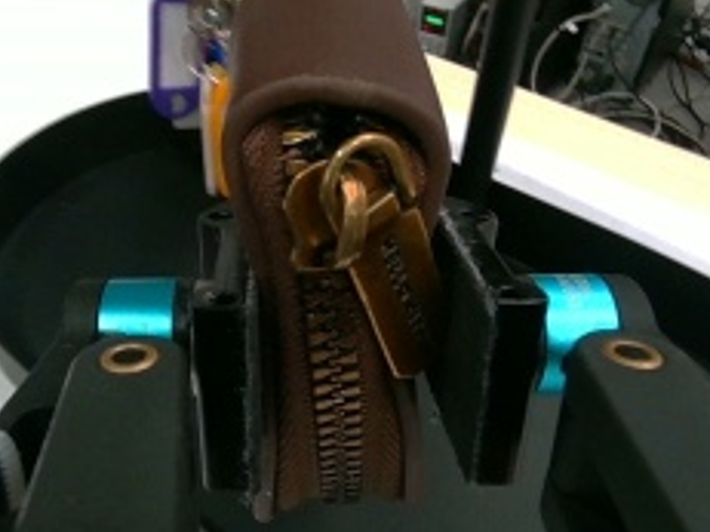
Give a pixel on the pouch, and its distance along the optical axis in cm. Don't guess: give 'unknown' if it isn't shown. (315, 93), 8.7 centimetres
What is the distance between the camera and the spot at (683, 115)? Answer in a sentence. The spot at (683, 115) appears at a camera distance of 153.0 centimetres.
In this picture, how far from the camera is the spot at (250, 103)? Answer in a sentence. The distance from the camera to the spot at (250, 103) is 8.7 centimetres.
